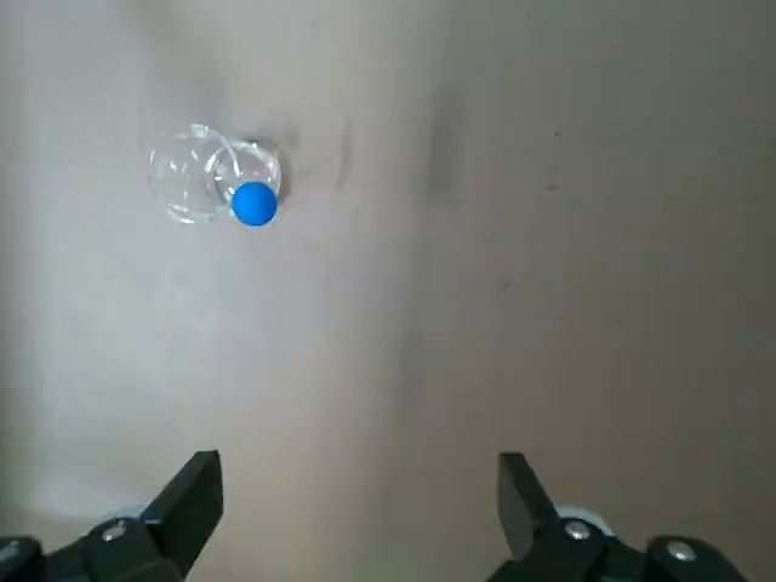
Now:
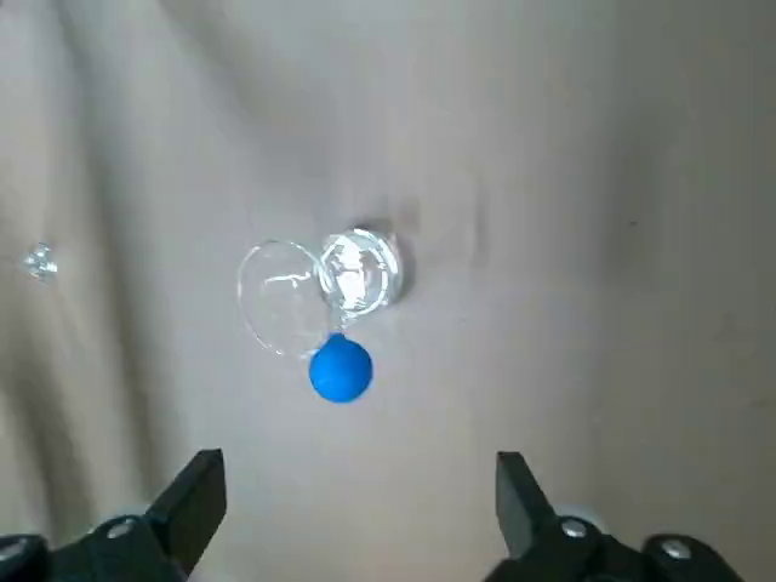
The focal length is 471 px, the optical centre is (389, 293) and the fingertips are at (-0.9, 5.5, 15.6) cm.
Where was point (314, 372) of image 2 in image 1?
[236, 203]
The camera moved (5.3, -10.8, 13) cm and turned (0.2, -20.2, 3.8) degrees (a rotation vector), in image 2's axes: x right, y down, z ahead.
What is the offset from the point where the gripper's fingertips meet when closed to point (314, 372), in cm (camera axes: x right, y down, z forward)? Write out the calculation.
In image 1: (236, 203)
Lens distortion: small
With the camera's turn undone = (236, 203) rotated by (-0.2, 20.2, -3.8) degrees = (402, 214)
Parallax in y = 214 − 372 = -158 px
Pixels from centre = 214 − 293 = -79 px
Depth = (focal length × move down − pixels from centre × move ahead) ÷ parallax = (471 × (-10.8) − (-79) × 13) ÷ (-158) = (-5086.8 − (-1027)) ÷ (-158) = -4059.8 ÷ (-158) = 25.7 cm
Right of the camera = (x − centre x) × depth ÷ focal length = (314 − 389) × 25.7 ÷ 471 = -4.1 cm
Down from the camera = (y − centre y) × depth ÷ focal length = (372 − 293) × 25.7 ÷ 471 = 4.3 cm
Offset = (right, down, depth) − fingertips = (-4.1, 4.3, 25.7) − (-0.9, 5.5, 15.6) = (-3.2, -1.2, 10.1) cm
Would closing now pinch that exact spot? no
